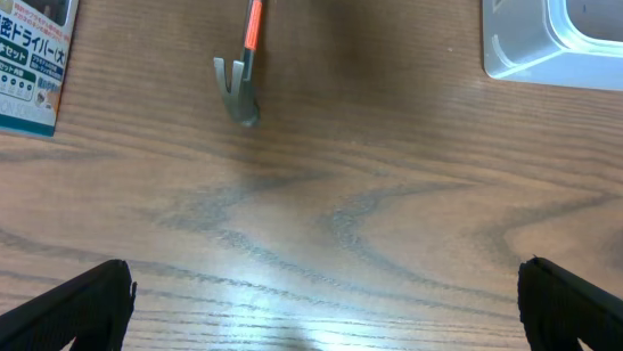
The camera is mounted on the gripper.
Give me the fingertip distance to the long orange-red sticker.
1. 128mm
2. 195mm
2.
